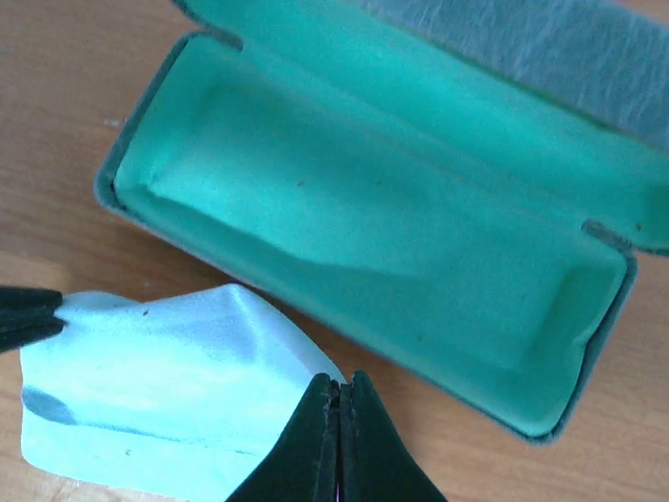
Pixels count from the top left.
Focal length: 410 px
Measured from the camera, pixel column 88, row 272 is 0.144 meters away.
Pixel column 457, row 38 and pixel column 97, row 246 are 0.135 meters apart.
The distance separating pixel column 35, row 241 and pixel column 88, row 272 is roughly 0.023 meters.
